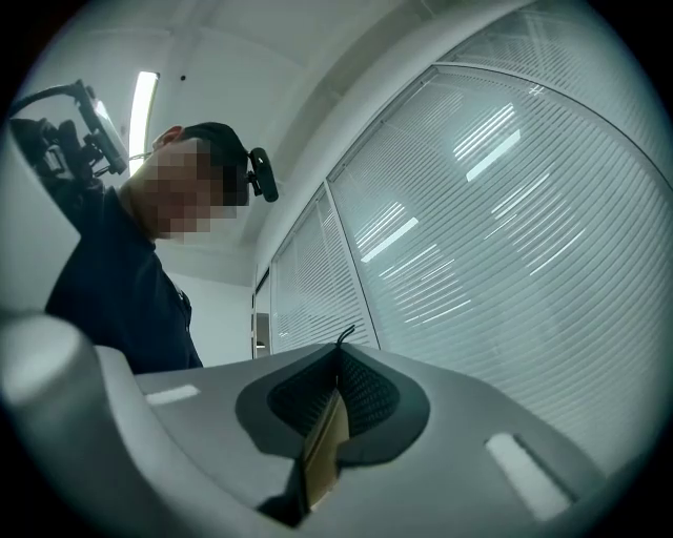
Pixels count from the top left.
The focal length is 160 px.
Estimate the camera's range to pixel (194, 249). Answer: Depth: 200 centimeters.
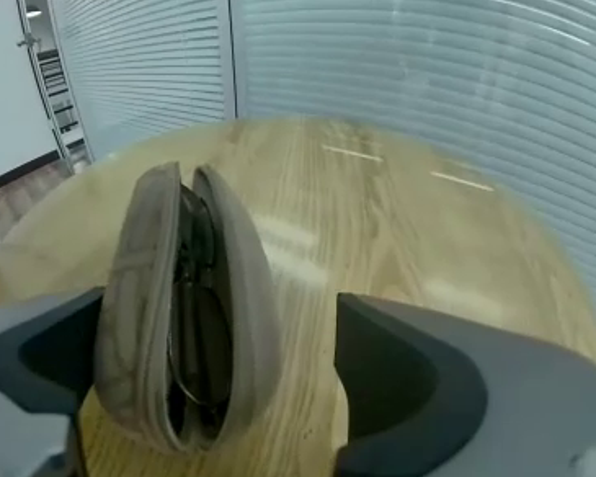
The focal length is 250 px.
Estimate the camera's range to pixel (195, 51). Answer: Depth: 46 centimeters.
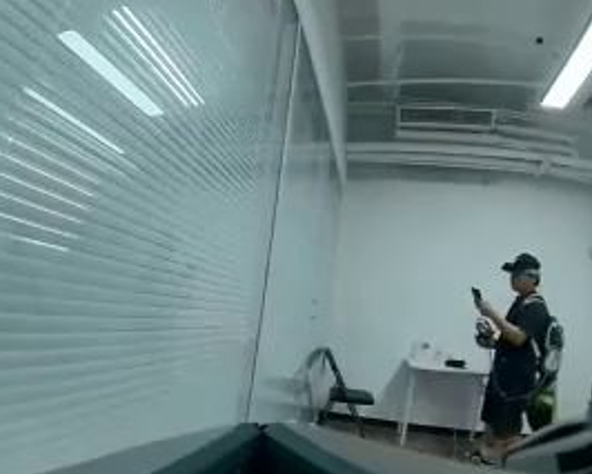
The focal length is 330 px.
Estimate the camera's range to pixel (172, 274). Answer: Depth: 62 centimeters.
